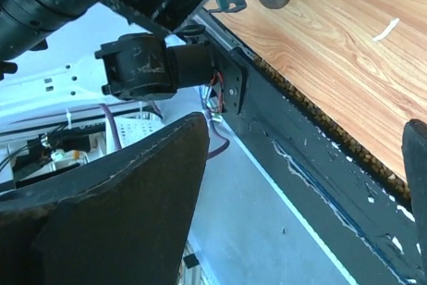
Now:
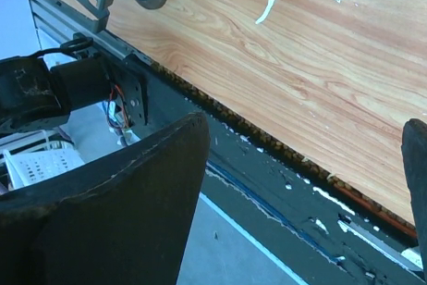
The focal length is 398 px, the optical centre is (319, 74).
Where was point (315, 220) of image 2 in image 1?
[392, 238]
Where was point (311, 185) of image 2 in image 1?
[396, 203]
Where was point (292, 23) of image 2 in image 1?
[411, 46]
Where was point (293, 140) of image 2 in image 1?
[386, 155]
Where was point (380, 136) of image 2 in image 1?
out of view
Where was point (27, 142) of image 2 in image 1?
[125, 108]
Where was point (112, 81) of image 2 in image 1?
[215, 69]
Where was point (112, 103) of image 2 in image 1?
[208, 88]
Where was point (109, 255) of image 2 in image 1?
on the gripper
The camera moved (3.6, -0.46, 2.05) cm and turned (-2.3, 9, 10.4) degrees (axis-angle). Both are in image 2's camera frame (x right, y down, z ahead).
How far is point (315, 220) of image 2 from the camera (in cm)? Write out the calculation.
Match in image 1: (392, 238)
Lens distortion: small
Corrected for the turn = (392, 238) rotated by (2.3, -9, -10.4) degrees = (354, 207)
Parallax in x = 354 − 315 = 39 px
Pixels from centre = 354 − 319 = 35 px
Depth = (focal length × move right − pixels from centre × move ahead) / parallax = (398 × 3.6 − 35 × 2.05) / 39 = (1432.8 − 71.75) / 39 = 1361.05 / 39 = 34.9 cm
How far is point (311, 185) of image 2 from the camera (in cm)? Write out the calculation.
Match in image 1: (396, 203)
Lens distortion: small
Corrected for the turn = (396, 203) rotated by (2.3, -9, -10.4) degrees = (352, 173)
Parallax in x = 352 − 311 = 41 px
Pixels from centre = 352 − 319 = 33 px
Depth = (focal length × move right − pixels from centre × move ahead) / parallax = (398 × 3.6 − 33 × 2.05) / 41 = (1432.8 − 67.65) / 41 = 1365.15 / 41 = 33.3 cm
